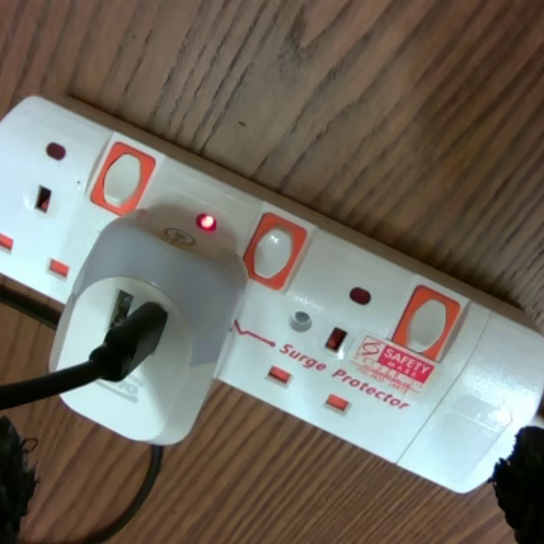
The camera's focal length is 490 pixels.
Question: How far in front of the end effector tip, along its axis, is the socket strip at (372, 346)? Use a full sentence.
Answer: The along-axis distance from the fingertips to the socket strip at (372, 346) works out to 61 mm.

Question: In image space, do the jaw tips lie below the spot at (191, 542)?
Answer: No.

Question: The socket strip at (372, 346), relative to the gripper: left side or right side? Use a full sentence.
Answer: Measured against the claw, the socket strip at (372, 346) lies right.

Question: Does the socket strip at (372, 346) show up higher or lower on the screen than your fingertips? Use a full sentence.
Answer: The socket strip at (372, 346) is higher in the picture.

